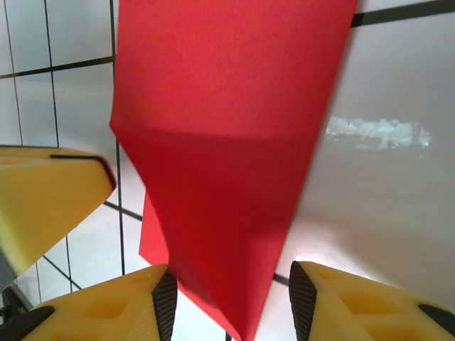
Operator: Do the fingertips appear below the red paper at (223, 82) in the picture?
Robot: Yes.
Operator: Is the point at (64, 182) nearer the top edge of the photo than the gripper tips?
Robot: Yes.
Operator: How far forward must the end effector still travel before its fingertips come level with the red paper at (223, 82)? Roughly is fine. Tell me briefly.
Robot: The red paper: 6 cm.
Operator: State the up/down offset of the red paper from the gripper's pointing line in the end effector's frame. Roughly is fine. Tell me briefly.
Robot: Jog 5 cm up.
